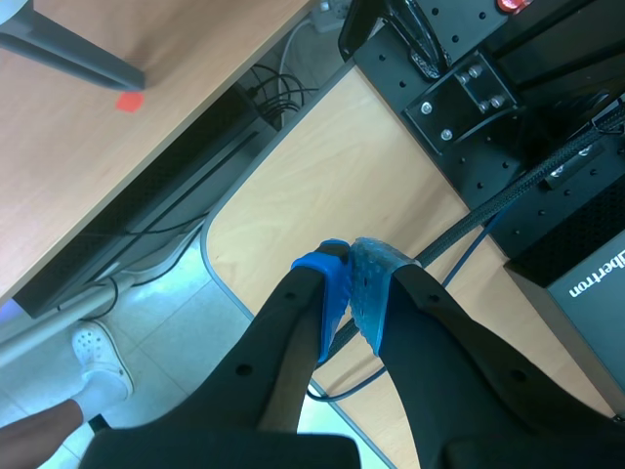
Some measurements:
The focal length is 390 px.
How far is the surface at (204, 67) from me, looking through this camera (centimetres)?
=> It's 37.1 cm away.
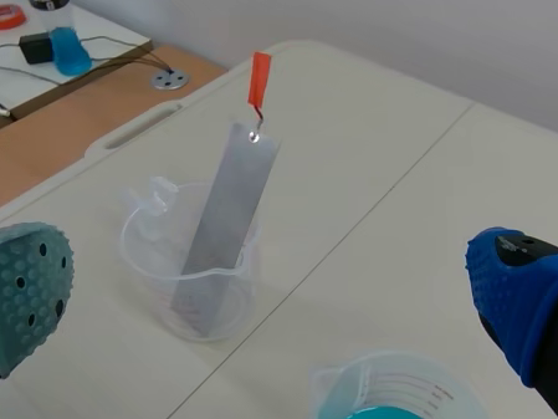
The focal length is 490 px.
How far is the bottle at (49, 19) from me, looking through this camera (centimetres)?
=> It's 96.2 cm away.
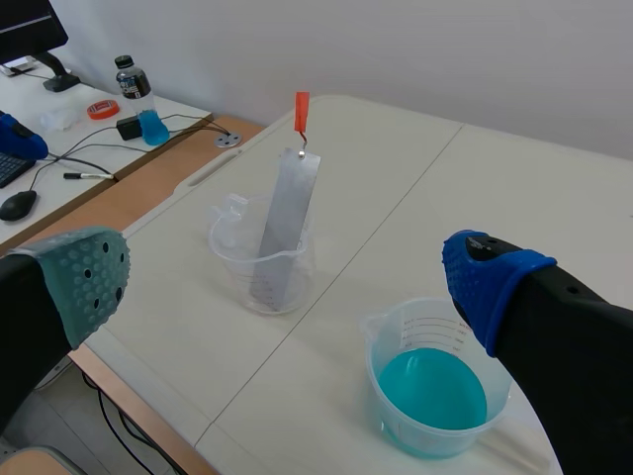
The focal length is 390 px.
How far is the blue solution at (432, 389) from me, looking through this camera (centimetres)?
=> It's 29.9 cm away.
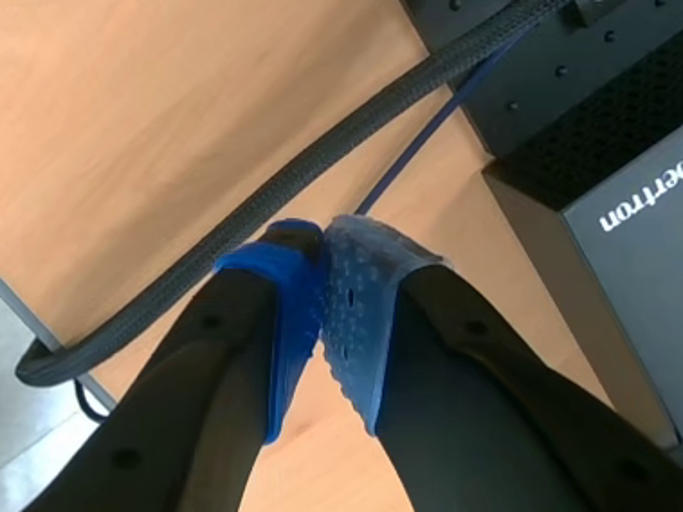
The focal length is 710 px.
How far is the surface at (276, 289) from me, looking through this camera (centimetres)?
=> It's 10.6 cm away.
